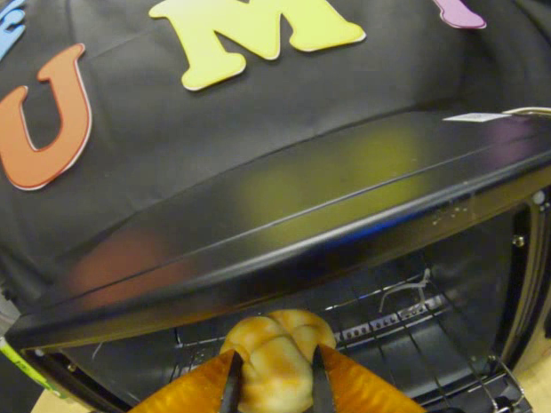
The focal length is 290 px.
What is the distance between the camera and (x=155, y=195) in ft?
1.495

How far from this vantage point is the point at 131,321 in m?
0.076

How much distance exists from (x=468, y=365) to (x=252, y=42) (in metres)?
0.564

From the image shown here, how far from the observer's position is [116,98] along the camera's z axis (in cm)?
43.3

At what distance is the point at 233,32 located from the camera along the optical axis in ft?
1.396

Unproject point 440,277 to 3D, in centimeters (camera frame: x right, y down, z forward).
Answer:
(12.8, 5.9, 19.3)

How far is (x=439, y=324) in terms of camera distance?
182mm

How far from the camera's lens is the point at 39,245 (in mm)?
461

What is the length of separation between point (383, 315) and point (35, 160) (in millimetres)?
656

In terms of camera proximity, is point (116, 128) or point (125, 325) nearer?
point (125, 325)

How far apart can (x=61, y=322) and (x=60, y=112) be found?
553 millimetres

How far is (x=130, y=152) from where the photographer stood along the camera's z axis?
1.464 feet

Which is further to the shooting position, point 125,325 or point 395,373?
point 395,373

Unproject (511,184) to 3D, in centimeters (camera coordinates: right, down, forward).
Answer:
(6.9, -1.1, 6.5)

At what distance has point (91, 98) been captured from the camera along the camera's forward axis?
0.428 metres

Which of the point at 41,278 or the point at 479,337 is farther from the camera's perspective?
the point at 41,278
